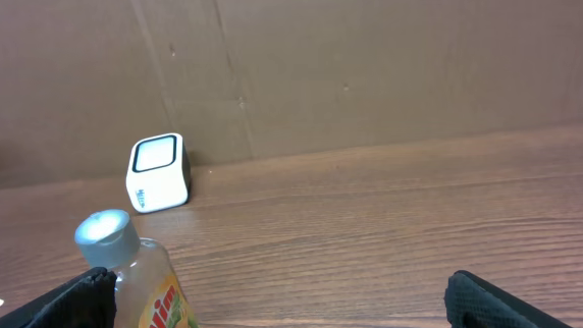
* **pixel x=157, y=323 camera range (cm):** 21.0
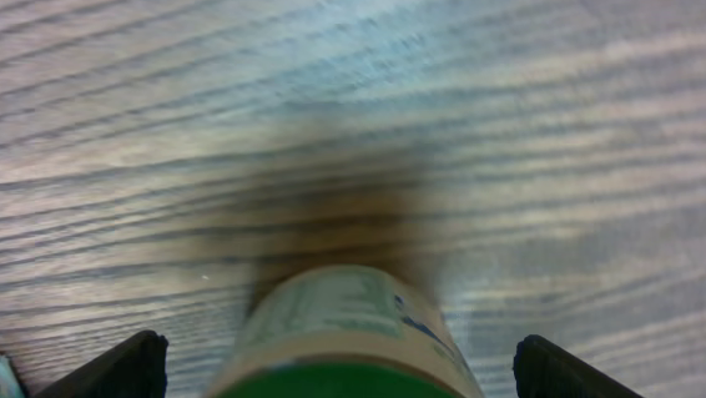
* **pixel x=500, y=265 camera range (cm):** 12.7
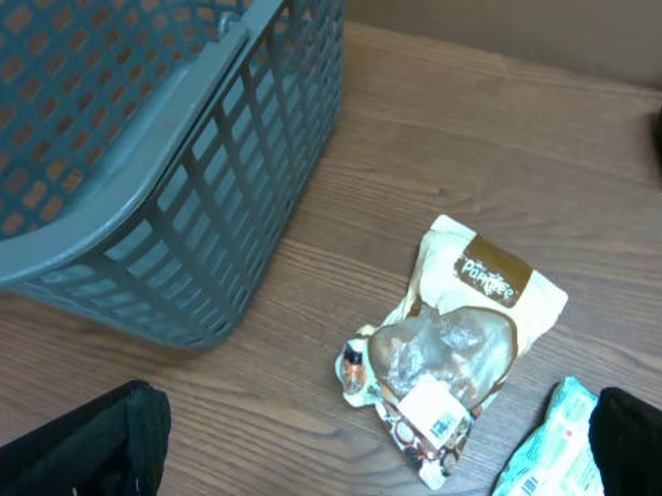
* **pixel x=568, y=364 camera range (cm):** 40.4
